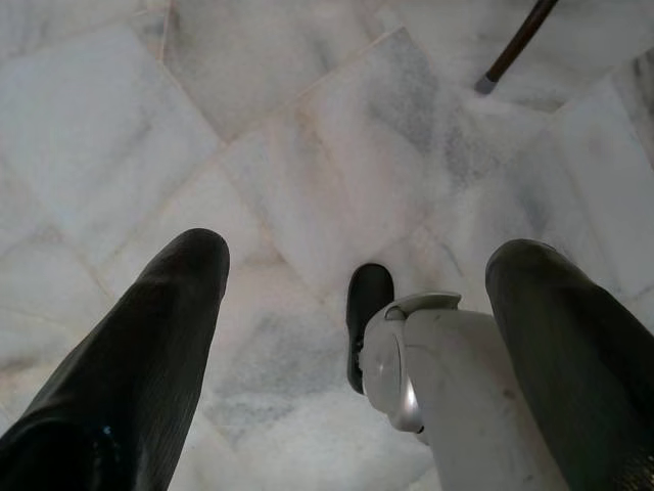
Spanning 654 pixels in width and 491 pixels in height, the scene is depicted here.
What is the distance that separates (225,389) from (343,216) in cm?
31.7

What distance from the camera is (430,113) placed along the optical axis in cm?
62.3

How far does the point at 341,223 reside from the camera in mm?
624

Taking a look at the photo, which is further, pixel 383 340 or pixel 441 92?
pixel 441 92

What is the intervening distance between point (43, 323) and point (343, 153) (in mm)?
527

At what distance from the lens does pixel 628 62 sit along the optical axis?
0.62 metres

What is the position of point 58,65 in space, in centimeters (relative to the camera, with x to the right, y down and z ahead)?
(-40.9, -27.8, 62.9)

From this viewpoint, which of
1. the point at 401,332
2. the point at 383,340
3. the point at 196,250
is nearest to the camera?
the point at 196,250

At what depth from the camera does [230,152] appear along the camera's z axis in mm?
624

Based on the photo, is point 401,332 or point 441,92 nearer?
point 401,332

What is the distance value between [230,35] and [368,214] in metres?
0.34

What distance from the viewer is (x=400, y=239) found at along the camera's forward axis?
2.049 feet

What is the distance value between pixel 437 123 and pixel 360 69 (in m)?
0.14

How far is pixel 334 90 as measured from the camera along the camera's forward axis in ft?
2.05

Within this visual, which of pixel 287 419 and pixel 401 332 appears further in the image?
pixel 287 419

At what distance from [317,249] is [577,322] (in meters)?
0.56

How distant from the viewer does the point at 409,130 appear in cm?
62.4

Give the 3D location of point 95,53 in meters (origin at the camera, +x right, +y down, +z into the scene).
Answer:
(-0.352, -0.297, 0.628)

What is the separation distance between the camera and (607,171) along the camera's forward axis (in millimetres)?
623

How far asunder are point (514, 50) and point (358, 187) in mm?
279

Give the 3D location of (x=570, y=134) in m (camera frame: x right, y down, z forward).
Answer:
(0.376, -0.173, 0.623)

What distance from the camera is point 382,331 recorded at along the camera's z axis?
0.33m

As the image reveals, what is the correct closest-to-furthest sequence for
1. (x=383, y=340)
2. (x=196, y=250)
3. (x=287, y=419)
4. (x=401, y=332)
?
(x=196, y=250)
(x=401, y=332)
(x=383, y=340)
(x=287, y=419)
